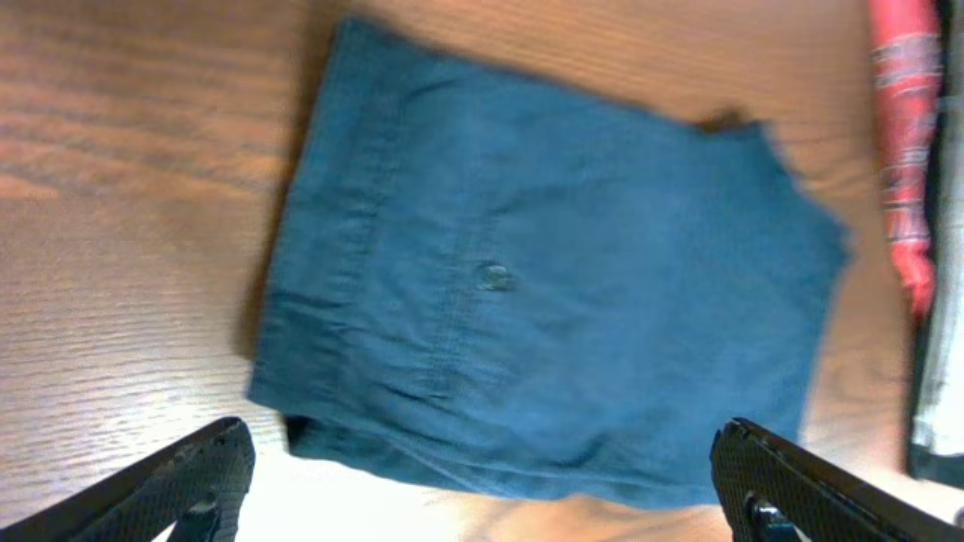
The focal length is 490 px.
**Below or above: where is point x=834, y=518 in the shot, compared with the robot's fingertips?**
Below.

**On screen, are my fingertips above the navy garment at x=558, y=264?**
No.

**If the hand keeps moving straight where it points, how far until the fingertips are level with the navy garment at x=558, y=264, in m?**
0.210 m.

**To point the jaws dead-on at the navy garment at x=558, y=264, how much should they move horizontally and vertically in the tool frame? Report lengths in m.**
Right by 0.046 m; down by 0.059 m.

